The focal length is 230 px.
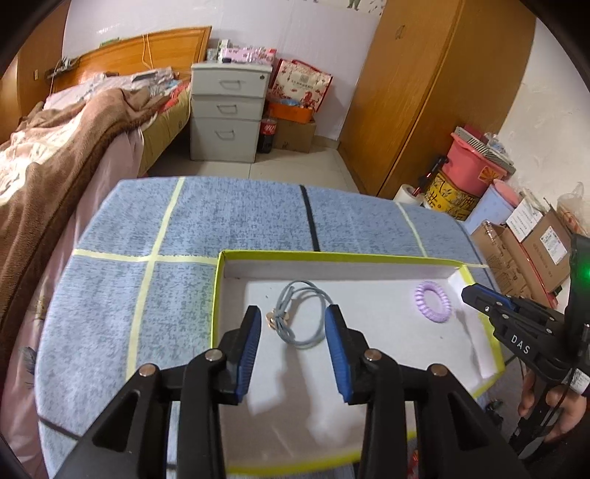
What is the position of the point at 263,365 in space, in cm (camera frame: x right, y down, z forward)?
(-1.9, 7.8, 14.4)

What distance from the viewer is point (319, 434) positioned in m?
0.118

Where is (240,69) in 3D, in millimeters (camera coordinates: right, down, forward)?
(-238, -856, 776)

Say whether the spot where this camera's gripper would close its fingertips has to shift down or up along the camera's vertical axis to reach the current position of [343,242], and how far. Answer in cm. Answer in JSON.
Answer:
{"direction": "up", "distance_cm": 4.7}

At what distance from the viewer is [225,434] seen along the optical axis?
0.105m

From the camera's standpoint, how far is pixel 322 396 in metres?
0.137

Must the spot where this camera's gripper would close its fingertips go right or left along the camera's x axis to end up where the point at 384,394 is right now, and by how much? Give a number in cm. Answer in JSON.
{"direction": "right", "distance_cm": 2.8}

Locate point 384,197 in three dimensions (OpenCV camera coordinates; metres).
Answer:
(0.472, -0.286, 1.058)

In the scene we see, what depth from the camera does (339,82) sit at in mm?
1222

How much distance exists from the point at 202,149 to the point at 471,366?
1363mm

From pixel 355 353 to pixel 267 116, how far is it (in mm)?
1419

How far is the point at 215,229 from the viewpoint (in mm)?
212

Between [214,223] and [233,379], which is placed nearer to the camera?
[233,379]

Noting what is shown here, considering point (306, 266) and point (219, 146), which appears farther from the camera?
point (219, 146)

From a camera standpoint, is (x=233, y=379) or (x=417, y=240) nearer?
(x=233, y=379)

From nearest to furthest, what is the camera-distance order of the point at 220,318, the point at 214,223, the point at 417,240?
1. the point at 220,318
2. the point at 214,223
3. the point at 417,240

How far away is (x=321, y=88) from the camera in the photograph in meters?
1.138

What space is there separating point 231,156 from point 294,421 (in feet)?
4.236

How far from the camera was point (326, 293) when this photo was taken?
0.633 ft

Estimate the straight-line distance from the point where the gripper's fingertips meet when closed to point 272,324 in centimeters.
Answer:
3.9

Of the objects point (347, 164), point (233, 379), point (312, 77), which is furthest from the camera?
point (347, 164)

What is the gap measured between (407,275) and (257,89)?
1086 mm

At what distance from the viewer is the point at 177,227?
20.3 cm

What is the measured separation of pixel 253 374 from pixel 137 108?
1.075 metres

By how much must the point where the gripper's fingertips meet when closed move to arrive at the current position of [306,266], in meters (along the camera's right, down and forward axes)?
(0.012, -0.024, 0.054)

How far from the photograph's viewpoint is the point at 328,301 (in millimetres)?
187

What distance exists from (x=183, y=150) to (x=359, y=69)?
130.6cm
